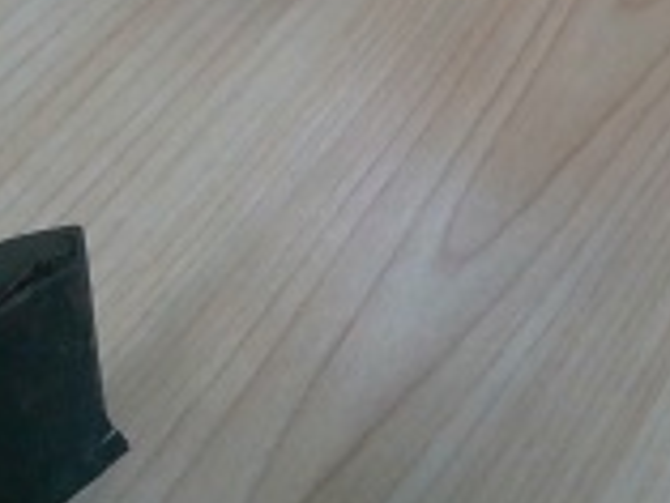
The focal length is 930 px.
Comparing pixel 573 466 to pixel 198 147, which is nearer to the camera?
pixel 573 466

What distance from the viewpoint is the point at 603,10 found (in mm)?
156

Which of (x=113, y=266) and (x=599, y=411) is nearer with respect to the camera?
(x=599, y=411)

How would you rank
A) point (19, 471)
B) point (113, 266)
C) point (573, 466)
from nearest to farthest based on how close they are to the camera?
point (19, 471) → point (573, 466) → point (113, 266)

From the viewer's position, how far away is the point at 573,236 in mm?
134

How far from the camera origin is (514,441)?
12.0cm

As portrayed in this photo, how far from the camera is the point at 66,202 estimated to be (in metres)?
0.156

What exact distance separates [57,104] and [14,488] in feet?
0.327

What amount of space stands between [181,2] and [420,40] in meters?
0.047

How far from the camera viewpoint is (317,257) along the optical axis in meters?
0.141

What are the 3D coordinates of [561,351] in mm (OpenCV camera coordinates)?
(31, 14, 125)

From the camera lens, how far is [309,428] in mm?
127

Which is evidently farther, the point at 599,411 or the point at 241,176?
the point at 241,176

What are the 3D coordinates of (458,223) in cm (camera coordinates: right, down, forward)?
(1.9, -0.4, 13.9)

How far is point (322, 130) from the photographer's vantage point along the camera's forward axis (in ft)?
0.504

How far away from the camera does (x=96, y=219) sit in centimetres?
15.3

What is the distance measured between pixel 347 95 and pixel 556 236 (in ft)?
0.147

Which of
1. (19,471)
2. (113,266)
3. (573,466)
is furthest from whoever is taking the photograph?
(113,266)

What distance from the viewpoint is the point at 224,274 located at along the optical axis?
142 millimetres

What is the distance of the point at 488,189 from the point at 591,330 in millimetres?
28

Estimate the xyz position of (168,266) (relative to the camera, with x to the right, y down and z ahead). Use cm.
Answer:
(-2.5, 0.2, 14.5)

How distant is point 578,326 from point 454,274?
0.020 metres
